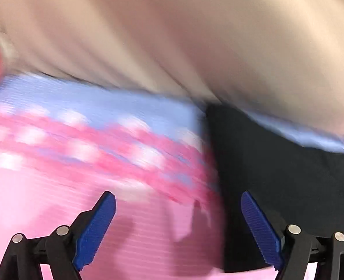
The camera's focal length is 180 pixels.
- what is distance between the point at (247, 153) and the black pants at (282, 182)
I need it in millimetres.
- I'd say 60 millimetres.
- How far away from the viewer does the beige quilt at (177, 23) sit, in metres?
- It's 0.196 metres away.
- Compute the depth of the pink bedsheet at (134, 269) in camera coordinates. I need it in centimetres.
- Around 13.0 centimetres.
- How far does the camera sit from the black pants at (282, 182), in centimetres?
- I'd estimate 18.4 centimetres.
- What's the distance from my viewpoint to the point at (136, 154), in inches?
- It's about 9.0 inches away.
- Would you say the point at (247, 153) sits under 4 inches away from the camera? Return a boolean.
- False
